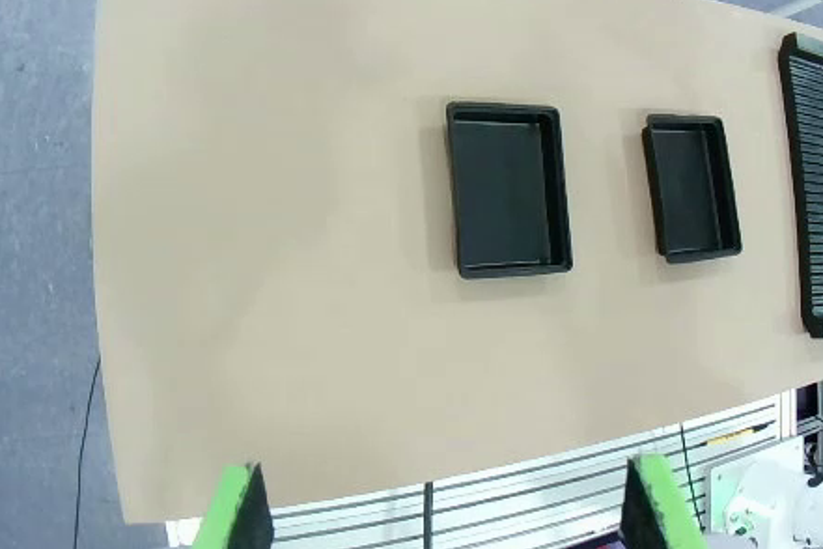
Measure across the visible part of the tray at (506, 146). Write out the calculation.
True size ≈ 12.8 cm
Edge pixels: (453, 191), (563, 184)
Size in the image = √((563 - 453)² + (191 - 184)²) = 110 px
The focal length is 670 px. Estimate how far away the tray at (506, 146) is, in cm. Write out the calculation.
Distance = focal length × true size / size in the image = 670 × 12.8 / 110 = 78.0 cm
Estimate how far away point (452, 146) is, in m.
0.699
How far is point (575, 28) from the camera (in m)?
0.804
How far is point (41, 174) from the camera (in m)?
1.309
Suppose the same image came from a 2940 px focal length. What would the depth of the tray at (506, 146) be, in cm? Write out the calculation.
Distance = focal length × true size / size in the image = 2940 × 12.8 / 110 = 342.1 cm
